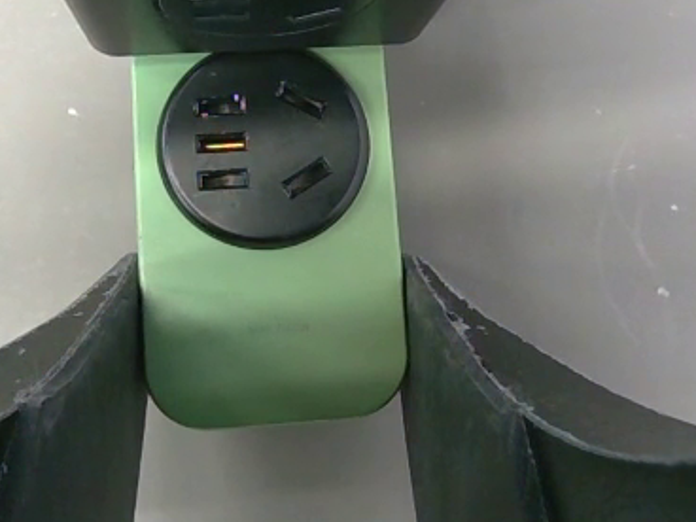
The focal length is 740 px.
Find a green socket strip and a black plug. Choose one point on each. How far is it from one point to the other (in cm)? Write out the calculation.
Green socket strip: pixel (258, 335), depth ≈ 12.5 cm
Black plug: pixel (263, 131), depth ≈ 12.7 cm
Difference in the image plane ≈ 3.4 cm
Depth difference = 12.7 - 12.5 = 0.2 cm
Distance = sqrt(difference in the image plane^2 + depth difference^2) = sqrt(3.4^2 + 0.2^2) = 3.4 cm
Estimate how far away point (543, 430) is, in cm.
7.0
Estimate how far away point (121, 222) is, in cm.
16.0
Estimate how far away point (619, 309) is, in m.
0.155
